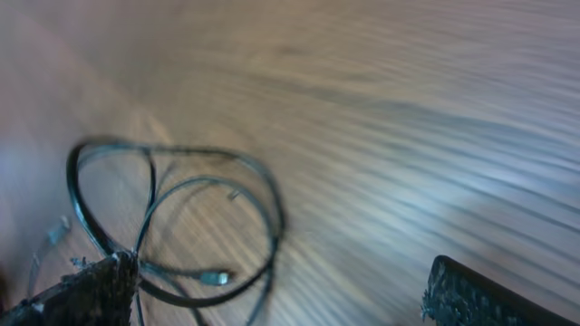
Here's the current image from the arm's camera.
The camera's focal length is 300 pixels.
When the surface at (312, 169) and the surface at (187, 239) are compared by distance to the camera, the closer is the surface at (312, 169).
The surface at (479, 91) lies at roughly 16 cm from the camera.
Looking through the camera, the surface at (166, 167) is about 29 cm away.
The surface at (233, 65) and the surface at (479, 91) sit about 19 cm from each other.
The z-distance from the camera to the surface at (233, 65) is 27 cm.
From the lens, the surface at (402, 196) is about 17 cm away.
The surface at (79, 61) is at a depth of 47 cm.
